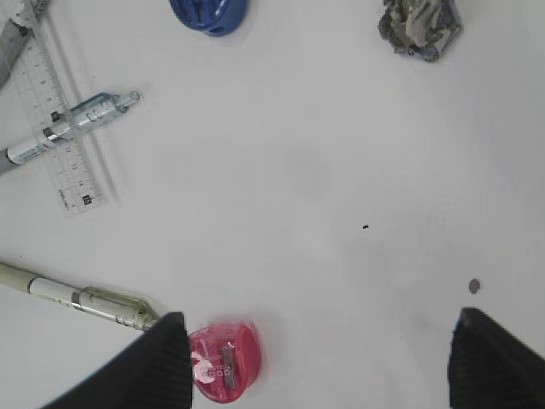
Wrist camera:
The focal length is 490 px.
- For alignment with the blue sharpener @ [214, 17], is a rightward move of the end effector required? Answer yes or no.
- no
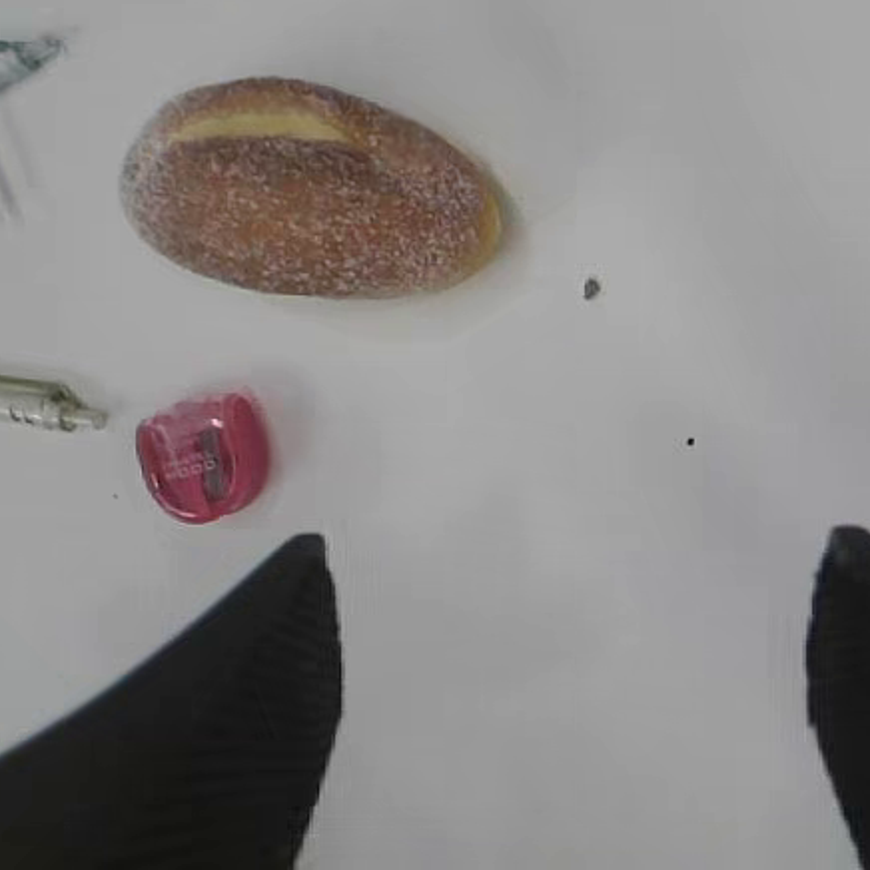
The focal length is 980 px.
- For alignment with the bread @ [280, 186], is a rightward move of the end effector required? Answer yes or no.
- no
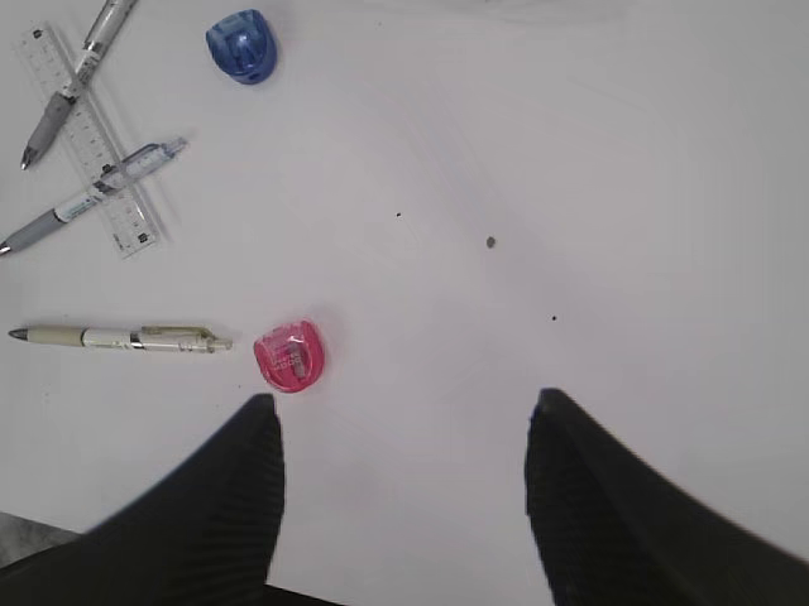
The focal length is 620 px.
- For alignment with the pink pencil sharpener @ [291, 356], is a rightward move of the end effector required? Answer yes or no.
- no
